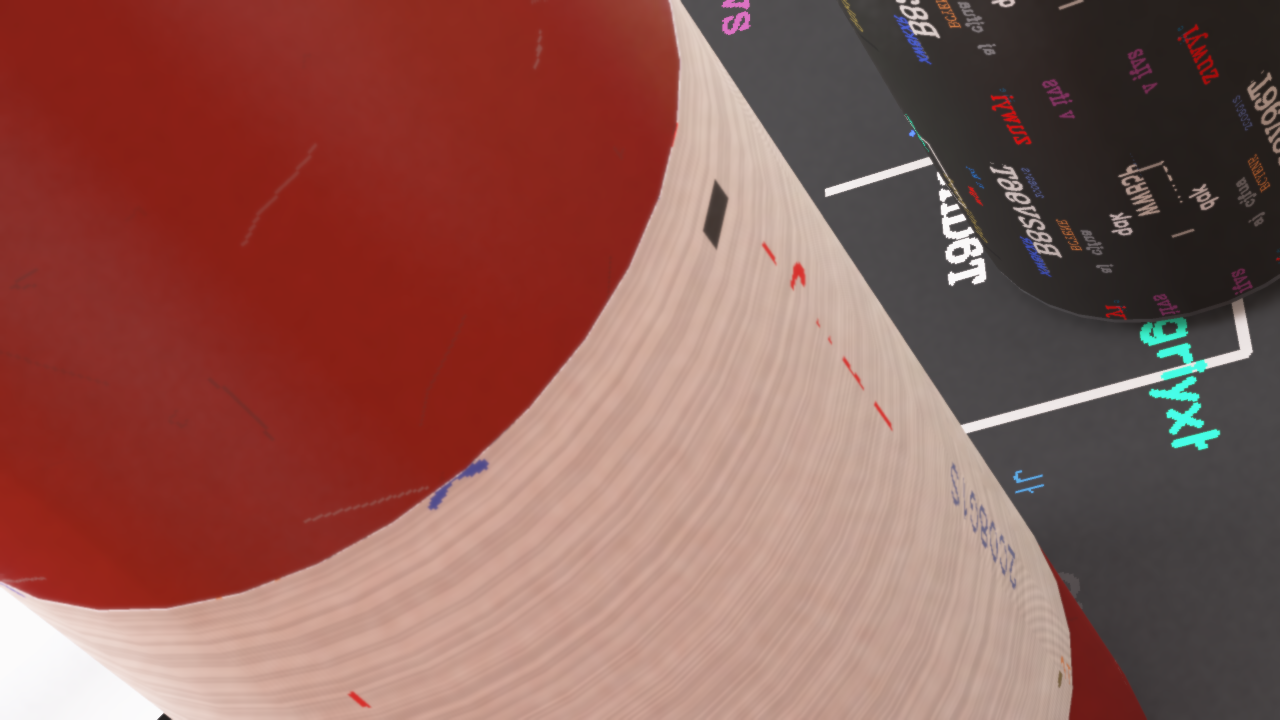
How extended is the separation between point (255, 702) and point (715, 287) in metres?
0.058

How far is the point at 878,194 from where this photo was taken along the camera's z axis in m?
0.430

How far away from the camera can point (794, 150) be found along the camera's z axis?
44.3 cm

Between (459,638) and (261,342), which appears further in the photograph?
(459,638)

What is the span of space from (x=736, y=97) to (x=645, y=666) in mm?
56

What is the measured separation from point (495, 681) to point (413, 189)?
0.058m

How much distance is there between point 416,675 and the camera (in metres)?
0.240

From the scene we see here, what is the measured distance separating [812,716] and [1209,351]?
13.8cm

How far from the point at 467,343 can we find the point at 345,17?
3.3cm

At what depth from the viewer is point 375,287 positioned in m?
0.207

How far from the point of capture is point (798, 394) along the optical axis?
0.832 feet

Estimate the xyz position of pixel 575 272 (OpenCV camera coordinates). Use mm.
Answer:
(-5, -7, 222)

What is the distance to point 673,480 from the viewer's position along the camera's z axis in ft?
0.787

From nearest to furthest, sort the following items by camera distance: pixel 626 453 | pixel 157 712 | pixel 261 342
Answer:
pixel 261 342 < pixel 626 453 < pixel 157 712

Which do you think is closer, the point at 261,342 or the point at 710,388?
the point at 261,342

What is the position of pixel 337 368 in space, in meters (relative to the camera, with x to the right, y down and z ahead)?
(-0.024, 0.001, 0.209)

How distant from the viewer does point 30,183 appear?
0.611 feet

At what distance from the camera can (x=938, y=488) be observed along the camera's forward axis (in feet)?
0.933

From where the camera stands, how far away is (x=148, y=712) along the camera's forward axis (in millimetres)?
414

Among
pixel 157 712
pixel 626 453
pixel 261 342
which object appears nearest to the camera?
pixel 261 342

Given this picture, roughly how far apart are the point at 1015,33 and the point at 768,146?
85 millimetres

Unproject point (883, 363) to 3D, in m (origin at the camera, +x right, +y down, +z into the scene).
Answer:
(0.026, 0.000, 0.276)

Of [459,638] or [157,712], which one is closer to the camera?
[459,638]
